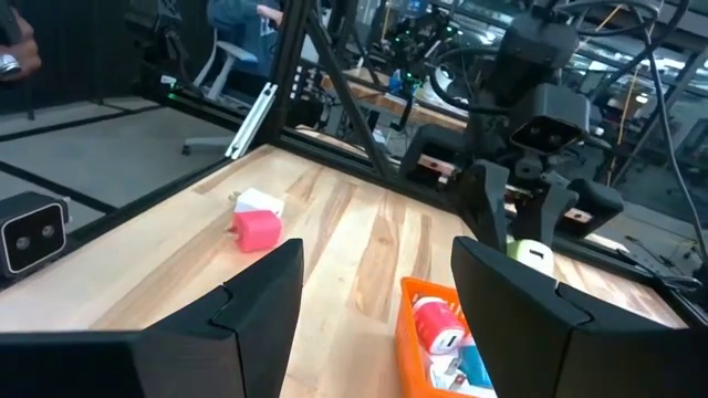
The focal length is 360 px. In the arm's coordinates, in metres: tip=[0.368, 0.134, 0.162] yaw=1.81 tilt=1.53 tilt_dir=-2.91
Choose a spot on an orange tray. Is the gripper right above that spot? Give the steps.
Orange tray: at (406, 343)
Spot straight below the gripper: below the image
Offset right in the image: about 0.068 m
Offset up in the image: about 0.113 m
Image right, in the arm's axes = (cos(yaw), sin(yaw)) = (cos(1.81), sin(1.81)) = (-0.237, 0.972)
Image up, in the arm's axes = (-sin(yaw), cos(yaw)) = (-0.972, -0.237)
Move = offset right * image right + offset up * image up = 0.068 * (-0.237, 0.972) + 0.113 * (-0.972, -0.237) = (-0.126, 0.039) m
New position = tip + move = (0.368, 0.134) + (-0.126, 0.039) = (0.242, 0.173) m
Distance to move = sqrt((-0.126)^2 + 0.039^2) = 0.132 m
Lined up (within 0.02 m)? 0.132 >= 0.02, so no
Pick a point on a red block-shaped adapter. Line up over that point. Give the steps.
Red block-shaped adapter: at (257, 224)
Spot straight below the gripper: below the image
Offset right in the image: about -0.075 m
Offset up in the image: about 0.233 m
Image right, in the arm's axes = (cos(yaw), sin(yaw)) = (cos(1.81), sin(1.81)) = (-0.237, 0.972)
Image up, in the arm's axes = (-sin(yaw), cos(yaw)) = (-0.972, -0.237)
Move = offset right * image right + offset up * image up = -0.075 * (-0.237, 0.972) + 0.233 * (-0.972, -0.237) = (-0.209, -0.128) m
New position = tip + move = (0.368, 0.134) + (-0.209, -0.128) = (0.159, 0.006) m
Distance to move = sqrt((-0.209)^2 + (-0.128)^2) = 0.245 m
Lined up already (within 0.02 m)? 0.245 >= 0.02, so no
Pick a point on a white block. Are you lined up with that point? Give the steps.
White block: at (254, 200)
Spot straight below the gripper: below the image
Offset right in the image: about -0.092 m
Offset up in the image: about 0.293 m
Image right, in the arm's axes = (cos(yaw), sin(yaw)) = (cos(1.81), sin(1.81)) = (-0.237, 0.972)
Image up, in the arm's axes = (-sin(yaw), cos(yaw)) = (-0.972, -0.237)
Move = offset right * image right + offset up * image up = -0.092 * (-0.237, 0.972) + 0.293 * (-0.972, -0.237) = (-0.263, -0.159) m
New position = tip + move = (0.368, 0.134) + (-0.263, -0.159) = (0.105, -0.025) m
Distance to move = sqrt((-0.263)^2 + (-0.159)^2) = 0.307 m
Lined up (within 0.02 m)? 0.307 >= 0.02, so no
